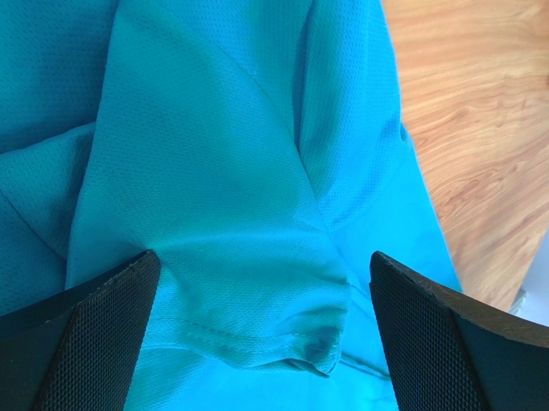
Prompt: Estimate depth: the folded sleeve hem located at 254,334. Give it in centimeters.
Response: 17.9

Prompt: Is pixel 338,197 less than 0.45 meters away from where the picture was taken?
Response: yes

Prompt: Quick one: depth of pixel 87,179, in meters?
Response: 0.114

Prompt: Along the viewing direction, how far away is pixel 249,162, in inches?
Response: 5.8

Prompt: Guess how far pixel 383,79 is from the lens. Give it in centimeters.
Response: 17.9

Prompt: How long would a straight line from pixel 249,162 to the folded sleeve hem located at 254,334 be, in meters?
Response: 0.086

